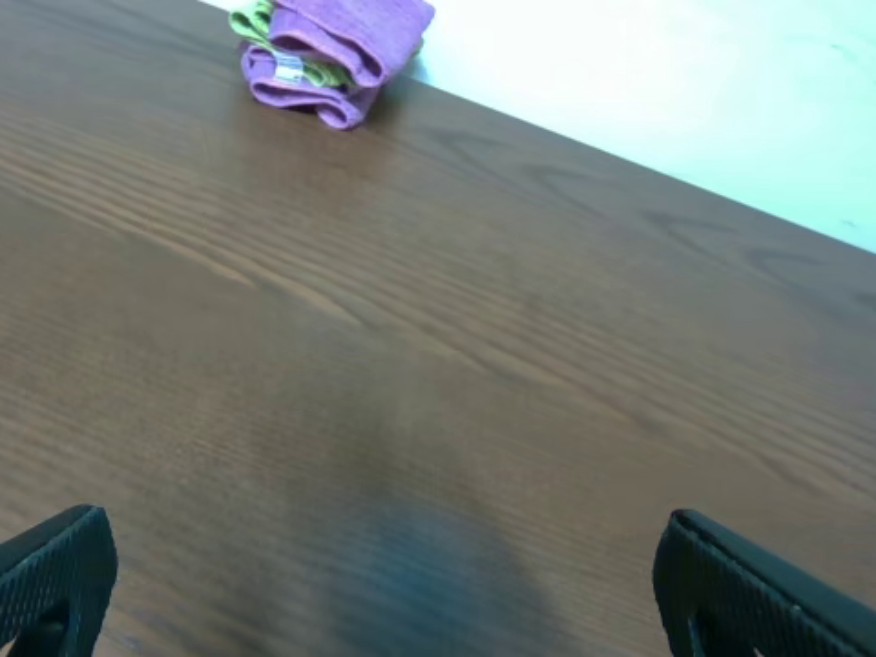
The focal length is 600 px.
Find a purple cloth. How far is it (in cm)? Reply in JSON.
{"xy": [358, 33], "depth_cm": 41.2}
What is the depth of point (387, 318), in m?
0.336
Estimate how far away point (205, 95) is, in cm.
45.1
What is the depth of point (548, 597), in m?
0.245
